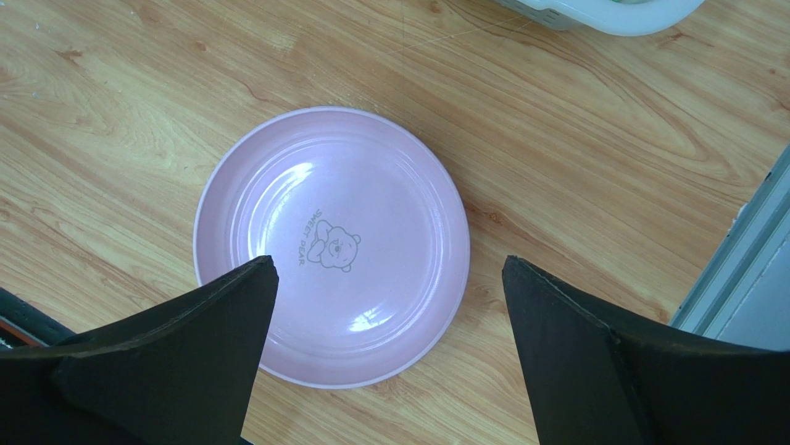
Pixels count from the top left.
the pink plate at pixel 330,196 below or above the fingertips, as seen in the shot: above
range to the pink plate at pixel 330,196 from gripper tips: 6.3 in
